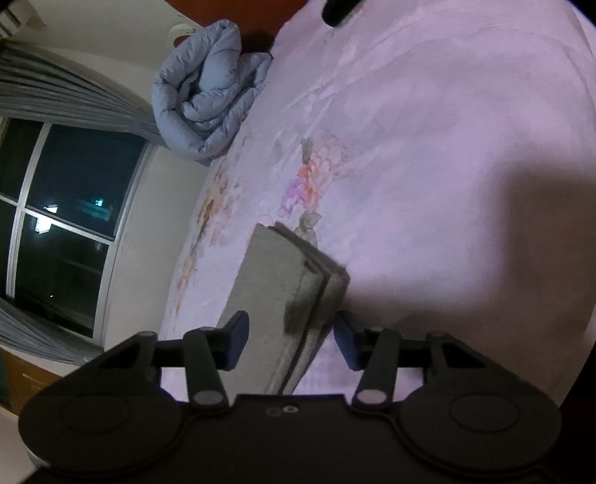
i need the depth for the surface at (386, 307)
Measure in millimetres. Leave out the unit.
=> 130
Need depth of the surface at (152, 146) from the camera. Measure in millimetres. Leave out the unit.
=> 1624
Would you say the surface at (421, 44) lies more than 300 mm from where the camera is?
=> No.
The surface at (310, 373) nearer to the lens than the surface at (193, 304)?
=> Yes.
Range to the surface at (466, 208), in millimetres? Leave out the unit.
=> 104
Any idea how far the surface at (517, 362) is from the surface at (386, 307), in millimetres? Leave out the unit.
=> 71
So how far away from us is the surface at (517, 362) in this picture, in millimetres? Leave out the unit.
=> 67
